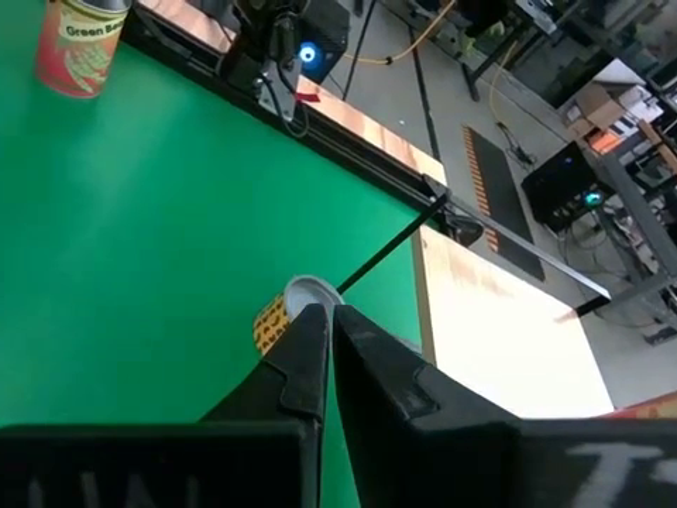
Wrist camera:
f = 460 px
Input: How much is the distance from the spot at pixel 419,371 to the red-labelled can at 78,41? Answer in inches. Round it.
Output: 18 in
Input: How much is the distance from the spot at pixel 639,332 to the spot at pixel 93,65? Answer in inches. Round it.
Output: 146 in
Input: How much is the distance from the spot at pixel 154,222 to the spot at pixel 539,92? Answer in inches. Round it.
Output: 207 in
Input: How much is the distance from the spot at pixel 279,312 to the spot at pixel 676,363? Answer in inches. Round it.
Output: 148 in
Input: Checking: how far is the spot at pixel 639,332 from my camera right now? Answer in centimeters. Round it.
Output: 327 cm
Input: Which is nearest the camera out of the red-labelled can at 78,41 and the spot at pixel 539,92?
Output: The red-labelled can at 78,41
